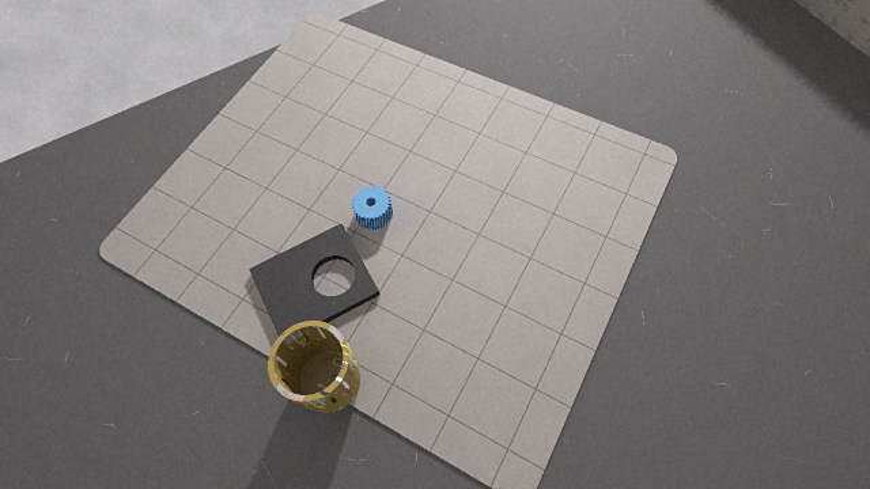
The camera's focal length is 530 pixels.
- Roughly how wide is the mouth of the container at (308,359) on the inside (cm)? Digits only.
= 4.5
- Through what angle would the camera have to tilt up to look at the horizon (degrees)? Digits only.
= 64
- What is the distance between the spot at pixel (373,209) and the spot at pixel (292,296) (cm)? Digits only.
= 9.6
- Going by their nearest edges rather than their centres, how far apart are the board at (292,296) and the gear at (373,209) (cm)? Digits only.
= 1.3
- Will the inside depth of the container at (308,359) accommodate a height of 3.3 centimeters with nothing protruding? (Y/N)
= Y
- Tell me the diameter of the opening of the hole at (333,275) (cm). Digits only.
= 3.6
